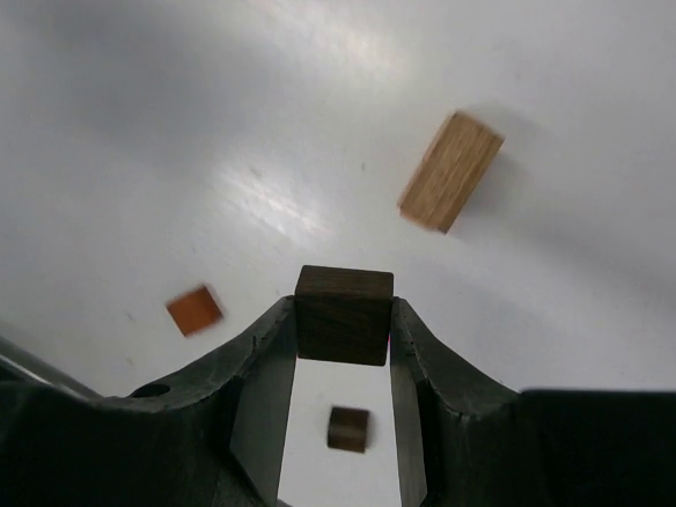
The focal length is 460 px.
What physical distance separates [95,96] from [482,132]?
26.8cm

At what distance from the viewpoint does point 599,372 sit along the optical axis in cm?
31.0

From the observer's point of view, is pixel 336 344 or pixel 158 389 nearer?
pixel 158 389

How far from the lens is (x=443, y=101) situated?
285 mm

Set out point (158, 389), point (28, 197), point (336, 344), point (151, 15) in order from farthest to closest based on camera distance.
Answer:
point (28, 197)
point (151, 15)
point (336, 344)
point (158, 389)

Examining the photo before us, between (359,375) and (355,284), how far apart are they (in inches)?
8.62

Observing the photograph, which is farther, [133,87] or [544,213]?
[133,87]

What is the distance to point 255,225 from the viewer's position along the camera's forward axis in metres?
0.329

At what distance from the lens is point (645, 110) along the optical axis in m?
0.265

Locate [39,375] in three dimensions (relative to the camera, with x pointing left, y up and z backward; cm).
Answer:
(25.4, -10.4, -39.7)

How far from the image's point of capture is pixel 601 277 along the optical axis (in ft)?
0.964

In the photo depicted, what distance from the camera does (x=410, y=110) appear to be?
29.0cm

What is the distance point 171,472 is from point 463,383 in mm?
48

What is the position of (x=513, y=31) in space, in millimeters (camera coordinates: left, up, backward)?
(-106, 134, -268)

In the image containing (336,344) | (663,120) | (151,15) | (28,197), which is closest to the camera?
(336,344)

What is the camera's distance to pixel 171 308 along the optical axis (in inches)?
13.61

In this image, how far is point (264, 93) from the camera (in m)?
0.305

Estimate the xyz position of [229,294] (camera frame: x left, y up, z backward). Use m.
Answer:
(0.081, -0.031, -0.347)

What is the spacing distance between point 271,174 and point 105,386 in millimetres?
235

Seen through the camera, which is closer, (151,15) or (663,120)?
(663,120)

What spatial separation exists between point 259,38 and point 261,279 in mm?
164

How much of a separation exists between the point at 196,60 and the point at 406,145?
0.152 metres

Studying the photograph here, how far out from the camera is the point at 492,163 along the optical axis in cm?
28.9
